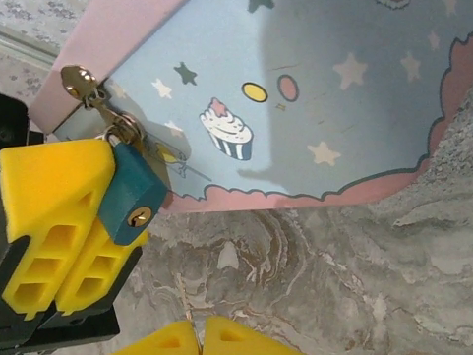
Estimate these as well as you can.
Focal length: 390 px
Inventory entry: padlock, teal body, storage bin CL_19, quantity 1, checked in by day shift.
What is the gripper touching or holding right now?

The yellow gripper fingers on the left appear to be holding the teal padlock.

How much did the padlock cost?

The photo doesn't show a price, so I can't tell what it cost.

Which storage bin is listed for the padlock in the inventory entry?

Bin CL_19

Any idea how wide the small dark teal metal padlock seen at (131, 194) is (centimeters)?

about 1.9 cm

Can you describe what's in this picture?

A yellow-fingered gripper is at a teal padlock attached to the zipper of a pastel blue and pink item printed with stars and a cupcake, on a grey marbled surface.

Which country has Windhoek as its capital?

Namibia

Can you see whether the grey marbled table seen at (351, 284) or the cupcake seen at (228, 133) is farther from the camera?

the grey marbled table

